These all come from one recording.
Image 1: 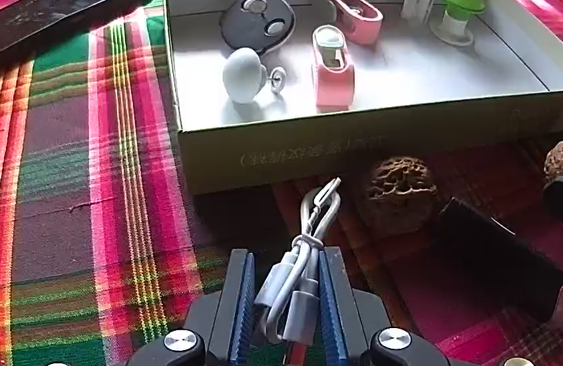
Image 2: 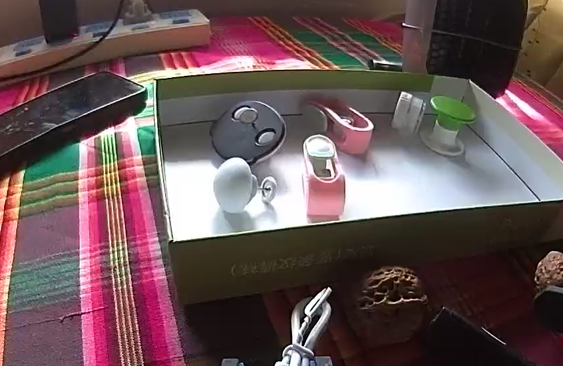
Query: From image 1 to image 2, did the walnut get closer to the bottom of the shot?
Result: Yes.
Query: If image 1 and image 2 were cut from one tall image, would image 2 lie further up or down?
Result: Up.
